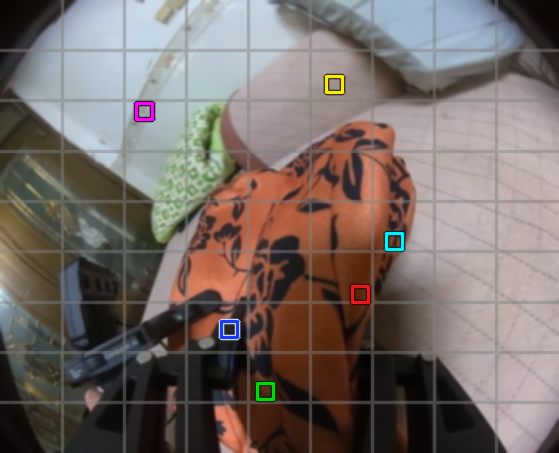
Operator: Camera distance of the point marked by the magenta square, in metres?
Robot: 0.689 meters.
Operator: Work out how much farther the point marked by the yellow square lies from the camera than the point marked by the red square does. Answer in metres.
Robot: 0.267 meters.
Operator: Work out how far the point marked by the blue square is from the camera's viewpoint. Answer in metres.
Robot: 0.087 meters.
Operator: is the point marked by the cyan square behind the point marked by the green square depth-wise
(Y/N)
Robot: Y.
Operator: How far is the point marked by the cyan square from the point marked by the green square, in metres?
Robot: 0.085 meters.
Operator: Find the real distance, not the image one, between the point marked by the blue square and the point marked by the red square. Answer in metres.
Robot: 0.057 meters.
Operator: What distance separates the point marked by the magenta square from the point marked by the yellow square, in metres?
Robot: 0.852 meters.
